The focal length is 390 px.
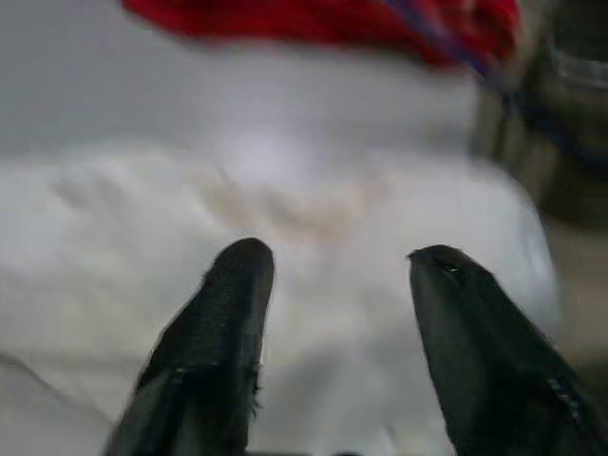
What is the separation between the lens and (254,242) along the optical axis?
9.8 cm

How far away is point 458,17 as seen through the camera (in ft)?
1.160

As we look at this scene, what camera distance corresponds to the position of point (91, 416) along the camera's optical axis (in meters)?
0.203

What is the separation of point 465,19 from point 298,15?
0.520 feet

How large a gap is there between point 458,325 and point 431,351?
19 millimetres

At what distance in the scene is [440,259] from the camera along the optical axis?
87mm

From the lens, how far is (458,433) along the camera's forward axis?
0.239 ft

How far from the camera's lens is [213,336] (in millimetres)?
62

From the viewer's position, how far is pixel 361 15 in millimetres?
362

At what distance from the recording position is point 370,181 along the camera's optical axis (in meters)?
0.291

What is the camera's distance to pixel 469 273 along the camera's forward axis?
0.259ft

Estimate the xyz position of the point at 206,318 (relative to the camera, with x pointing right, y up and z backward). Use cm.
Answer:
(-1.7, -1.5, -6.5)

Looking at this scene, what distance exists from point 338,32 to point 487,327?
1.218 feet

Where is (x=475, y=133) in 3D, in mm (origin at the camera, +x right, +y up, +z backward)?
(140, 81, -318)

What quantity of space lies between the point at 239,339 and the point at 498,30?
39.4 cm

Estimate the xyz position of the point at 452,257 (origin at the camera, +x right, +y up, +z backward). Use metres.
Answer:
(0.033, -0.006, -0.087)

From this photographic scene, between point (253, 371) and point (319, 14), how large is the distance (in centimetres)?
38.5
